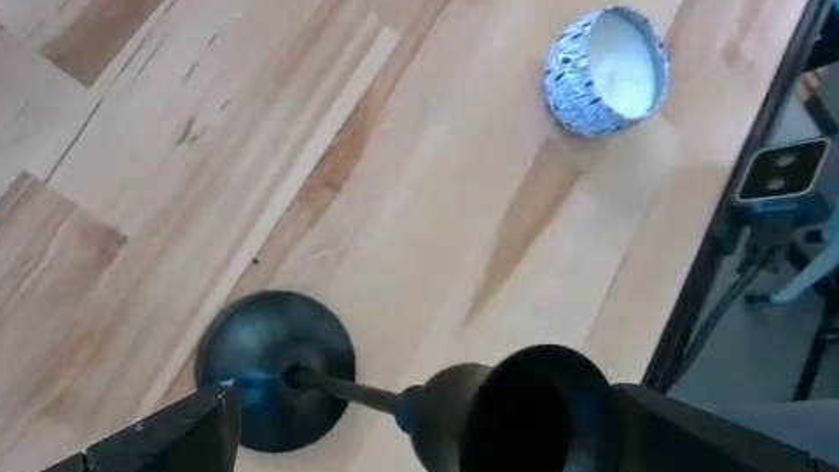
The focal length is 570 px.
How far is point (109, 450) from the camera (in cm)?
7.5
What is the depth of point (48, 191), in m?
0.216
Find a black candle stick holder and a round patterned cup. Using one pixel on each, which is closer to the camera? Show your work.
Black candle stick holder: pixel (509, 423), depth ~ 10.3 cm
Round patterned cup: pixel (605, 62), depth ~ 29.6 cm
Depths: 10.3 < 29.6
Closer to the camera: black candle stick holder
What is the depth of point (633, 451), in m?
0.094
